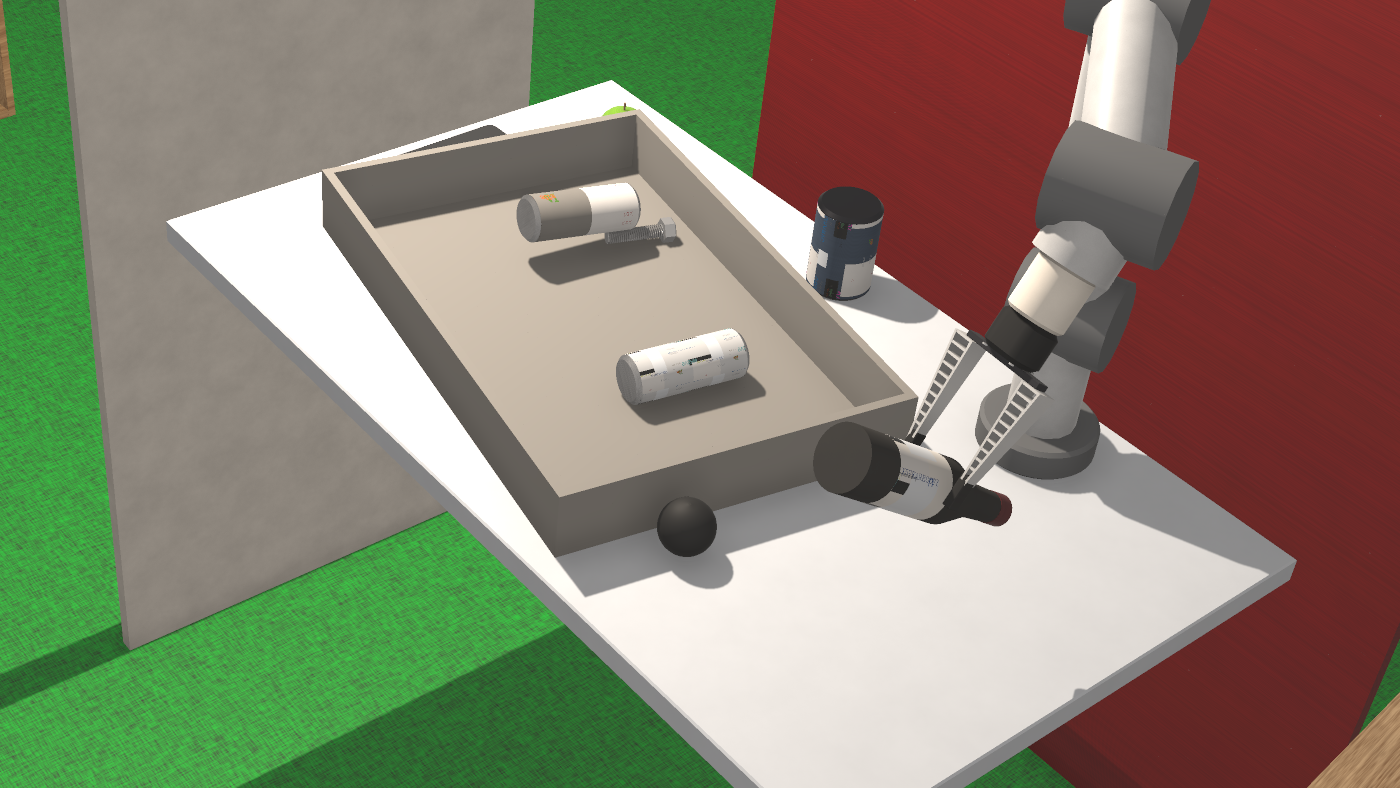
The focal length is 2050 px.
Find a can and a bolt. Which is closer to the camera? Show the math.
Can: at (682, 366), depth ≈ 210.3 cm
Bolt: at (645, 232), depth ≈ 234.4 cm
Comparison: 210.3 < 234.4
Closer to the camera: can
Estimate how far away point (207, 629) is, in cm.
295.0
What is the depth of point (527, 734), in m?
2.851
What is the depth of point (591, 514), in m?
1.916
